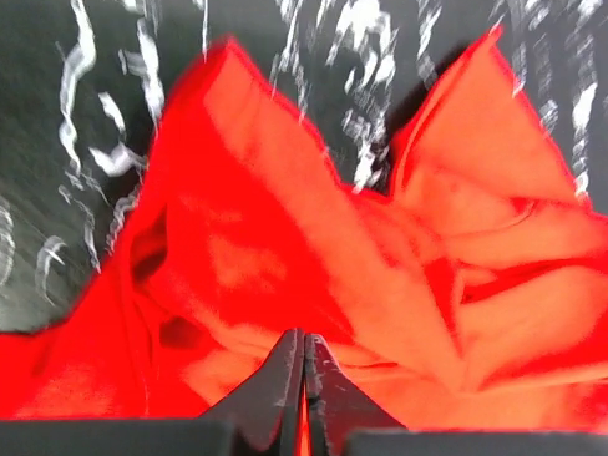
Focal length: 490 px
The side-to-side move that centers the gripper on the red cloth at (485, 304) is 4 inches to the right.
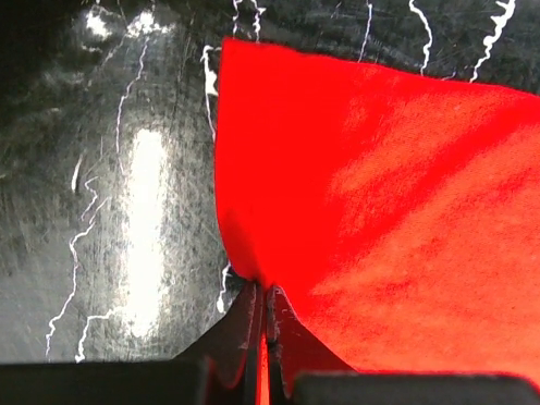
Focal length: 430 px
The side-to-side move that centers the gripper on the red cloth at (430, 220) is 2 inches to the right.
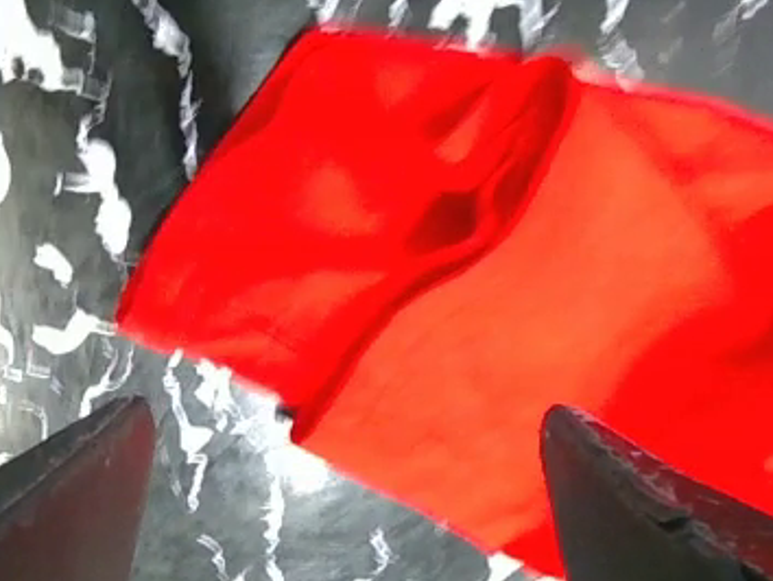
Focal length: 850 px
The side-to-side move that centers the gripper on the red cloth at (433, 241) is 1 inch to the right.
